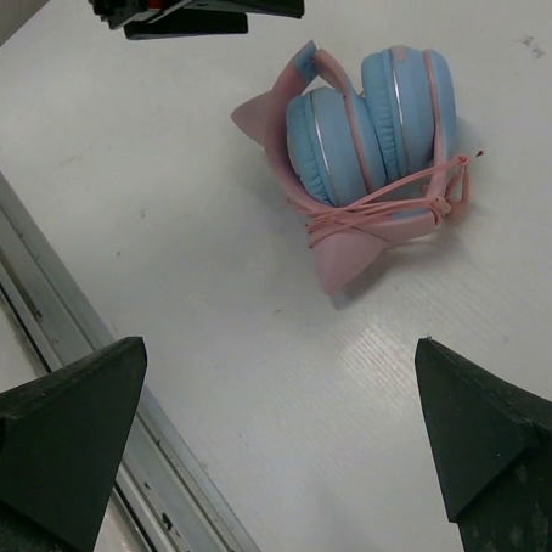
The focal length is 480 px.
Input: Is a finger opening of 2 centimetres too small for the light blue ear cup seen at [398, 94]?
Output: yes
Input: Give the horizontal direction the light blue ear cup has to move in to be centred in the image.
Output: left
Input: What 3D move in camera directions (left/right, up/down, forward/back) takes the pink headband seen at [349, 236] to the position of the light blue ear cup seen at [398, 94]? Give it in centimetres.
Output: right by 2.8 centimetres, up by 8.5 centimetres and back by 1.1 centimetres
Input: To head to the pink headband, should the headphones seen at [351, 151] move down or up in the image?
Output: down
